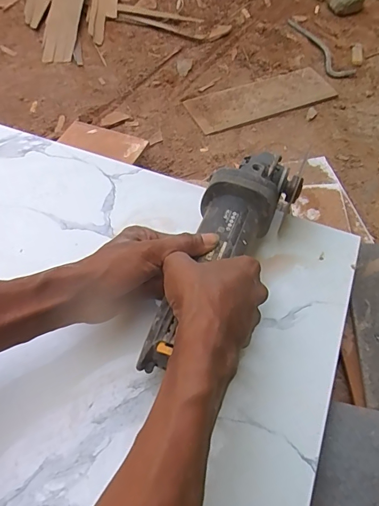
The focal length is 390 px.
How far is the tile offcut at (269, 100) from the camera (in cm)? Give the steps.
Edge pixels: (193, 119), (326, 81)
Actual span ≈ 26.7 cm
Span in the image = √((326 − 193)² + (119 − 81)²) = 138 px
Distance from the camera = focal length × actual span ÷ span in the image = 390 × 26.7 ÷ 138 = 75.5 cm
